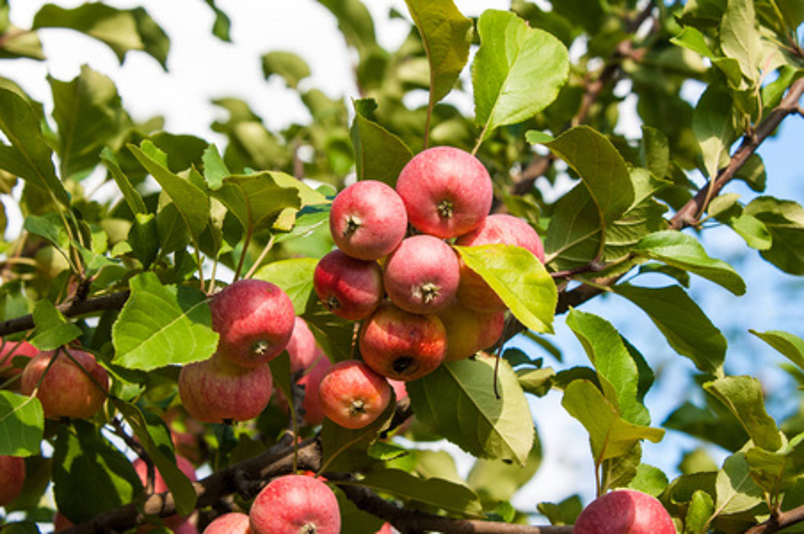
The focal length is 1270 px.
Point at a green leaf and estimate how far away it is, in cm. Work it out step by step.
Location: (424, 492)
Opposite edges: (365, 476), (481, 506)
Apparent size = √((481 - 365)² + (506 - 476)²) = 120 px
Real size ≈ 5.6 cm
Depth = focal length × real size / apparent size = 1270 × 5.6 / 120 = 59.3 cm
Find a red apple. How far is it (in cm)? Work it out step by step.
Location: (445, 191)
Opposite edges: (402, 169), (486, 214)
Apparent size = √((486 - 402)² + (214 - 169)²) = 95 px
Real size ≈ 4.0 cm
Depth = focal length × real size / apparent size = 1270 × 4.0 / 95 = 53.5 cm
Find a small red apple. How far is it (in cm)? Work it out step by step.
Location: (493, 235)
Opposite edges: (466, 305), (516, 218)
Apparent size = √((516 - 466)² + (305 - 218)²) = 100 px
Real size ≈ 4.3 cm
Depth = focal length × real size / apparent size = 1270 × 4.3 / 100 = 54.6 cm
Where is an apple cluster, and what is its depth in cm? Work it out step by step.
Location: (413, 275)
Opposite edges: (353, 424), (459, 150)
Apparent size = √((459 - 353)² + (424 - 150)²) = 294 px
Real size ≈ 12.3 cm
Depth = focal length × real size / apparent size = 1270 × 12.3 / 294 = 53.1 cm
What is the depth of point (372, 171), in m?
0.575
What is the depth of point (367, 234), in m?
0.518
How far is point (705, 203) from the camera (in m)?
0.678
